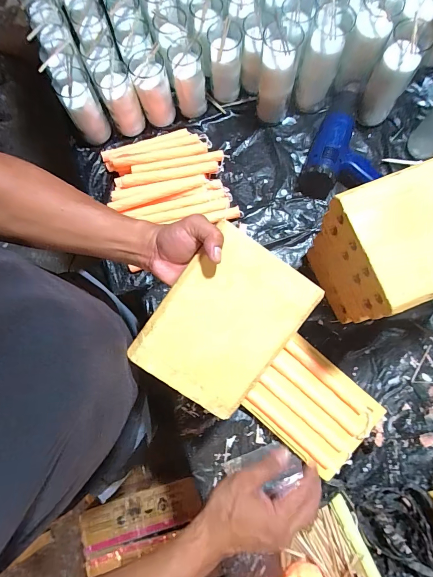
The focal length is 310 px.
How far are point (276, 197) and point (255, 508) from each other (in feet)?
1.76

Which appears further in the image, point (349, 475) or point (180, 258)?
point (349, 475)

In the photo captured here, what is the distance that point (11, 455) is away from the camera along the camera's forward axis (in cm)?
20.1

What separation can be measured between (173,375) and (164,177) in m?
0.41

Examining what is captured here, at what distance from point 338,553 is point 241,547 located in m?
0.29

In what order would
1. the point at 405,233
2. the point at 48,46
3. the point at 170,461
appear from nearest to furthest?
the point at 405,233
the point at 48,46
the point at 170,461

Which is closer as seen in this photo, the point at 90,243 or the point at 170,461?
the point at 90,243

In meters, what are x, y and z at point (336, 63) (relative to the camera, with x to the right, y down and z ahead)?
(0.234, -0.439, 0.604)

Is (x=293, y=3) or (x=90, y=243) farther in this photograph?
(x=293, y=3)

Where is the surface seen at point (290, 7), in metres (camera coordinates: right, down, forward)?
(0.156, -0.586, 0.649)

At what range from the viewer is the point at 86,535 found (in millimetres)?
848

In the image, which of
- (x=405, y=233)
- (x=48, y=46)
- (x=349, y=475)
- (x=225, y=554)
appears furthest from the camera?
(x=48, y=46)

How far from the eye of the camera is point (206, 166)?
628mm

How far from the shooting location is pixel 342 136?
605 millimetres

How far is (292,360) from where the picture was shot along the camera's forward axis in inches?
21.06

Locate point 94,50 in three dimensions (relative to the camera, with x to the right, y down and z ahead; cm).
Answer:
(-23.0, -45.0, 59.4)

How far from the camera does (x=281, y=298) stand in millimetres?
371

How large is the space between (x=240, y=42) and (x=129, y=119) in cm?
26.0

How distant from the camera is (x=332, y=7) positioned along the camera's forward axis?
604 millimetres

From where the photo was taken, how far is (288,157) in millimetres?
669

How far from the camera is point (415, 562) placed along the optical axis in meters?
0.47

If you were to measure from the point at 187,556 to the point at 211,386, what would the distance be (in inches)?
6.85

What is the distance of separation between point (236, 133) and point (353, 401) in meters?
0.59
